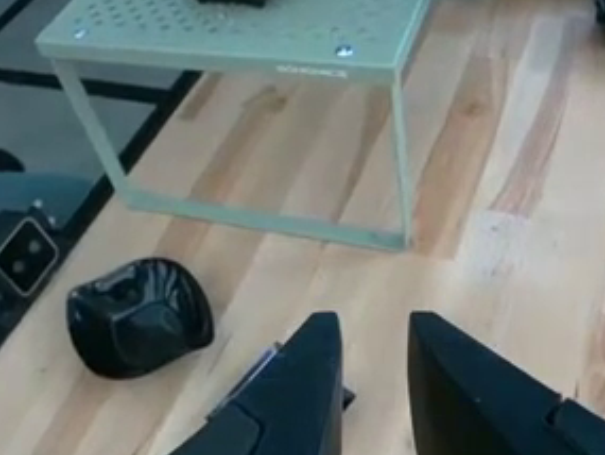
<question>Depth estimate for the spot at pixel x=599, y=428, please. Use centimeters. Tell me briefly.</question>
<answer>Its depth is about 6.7 cm.</answer>
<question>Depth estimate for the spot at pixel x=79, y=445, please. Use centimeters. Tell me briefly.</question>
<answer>Its depth is about 41.3 cm.</answer>
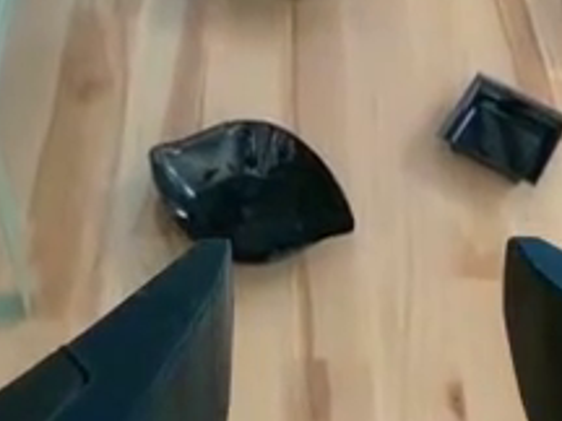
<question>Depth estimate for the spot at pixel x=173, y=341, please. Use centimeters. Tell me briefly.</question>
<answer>Its depth is about 7.7 cm.</answer>
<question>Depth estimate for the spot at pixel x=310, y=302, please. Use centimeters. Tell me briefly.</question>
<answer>Its depth is about 43.1 cm.</answer>
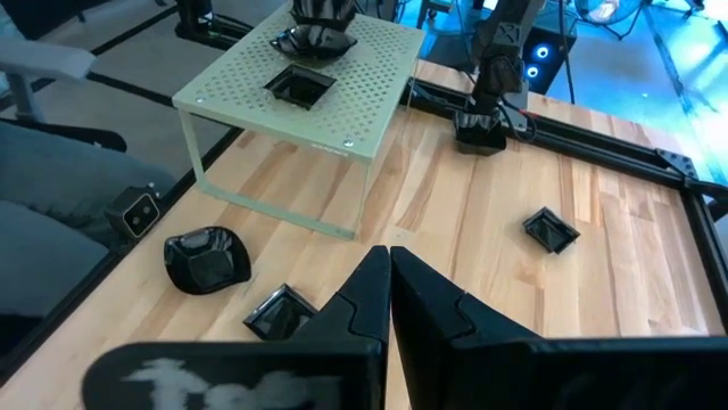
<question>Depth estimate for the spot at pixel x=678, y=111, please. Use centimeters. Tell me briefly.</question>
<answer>Its depth is about 256.4 cm.</answer>
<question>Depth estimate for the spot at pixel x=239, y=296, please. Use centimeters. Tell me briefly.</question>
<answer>Its depth is about 42.1 cm.</answer>
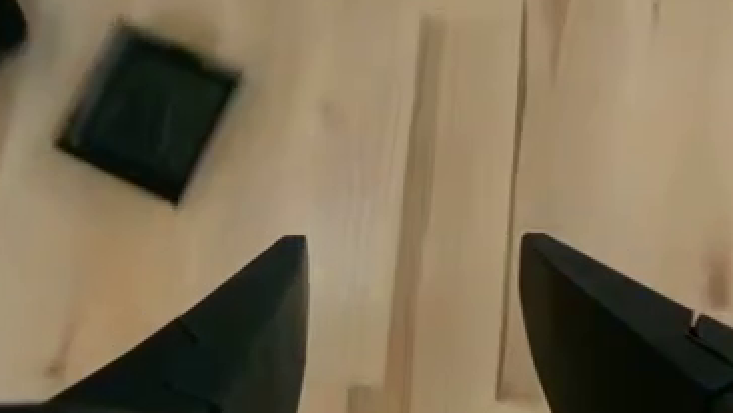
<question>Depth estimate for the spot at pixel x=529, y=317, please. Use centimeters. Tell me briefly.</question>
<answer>Its depth is about 10.3 cm.</answer>
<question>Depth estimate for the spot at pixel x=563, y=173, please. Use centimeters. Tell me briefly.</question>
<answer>Its depth is about 26.6 cm.</answer>
